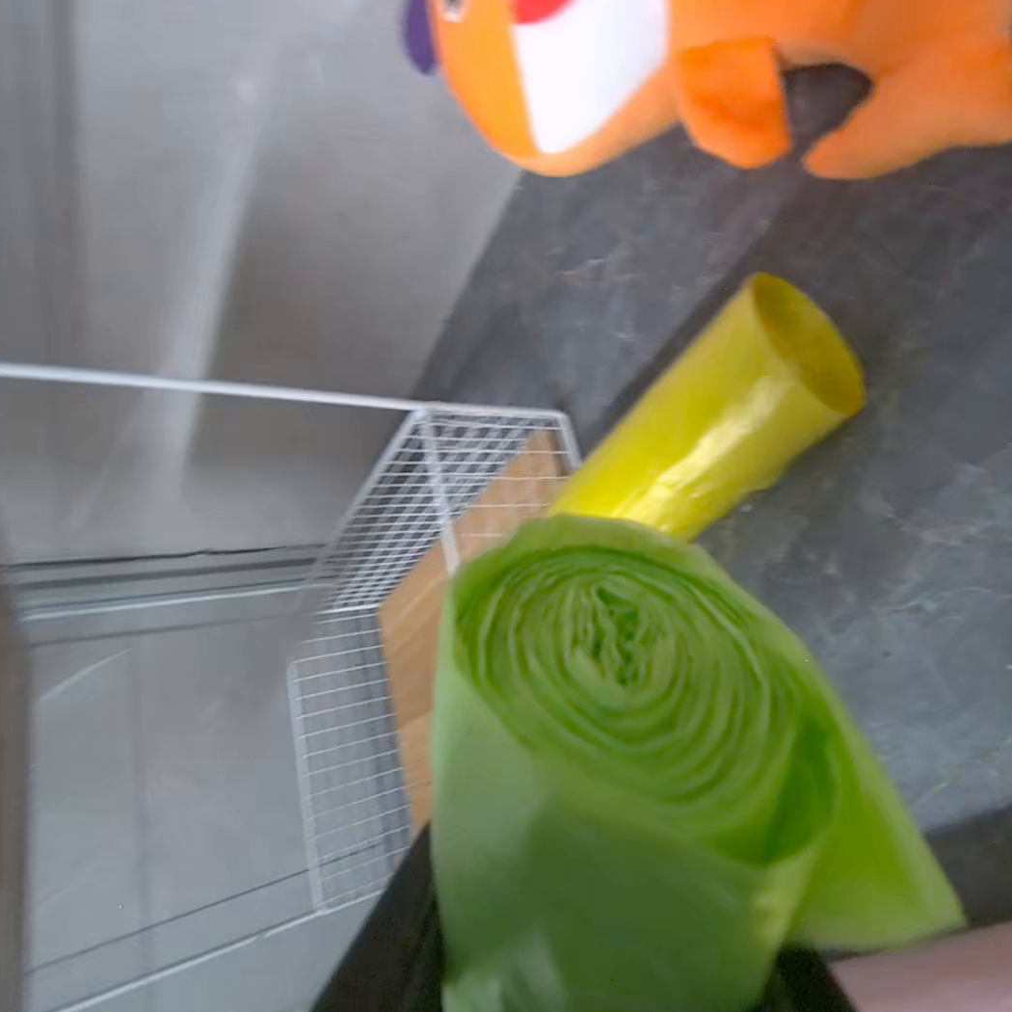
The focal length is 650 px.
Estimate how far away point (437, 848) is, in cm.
7.0
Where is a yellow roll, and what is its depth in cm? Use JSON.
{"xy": [763, 384], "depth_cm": 19.2}
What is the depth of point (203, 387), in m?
0.237
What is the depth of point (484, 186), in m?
0.398
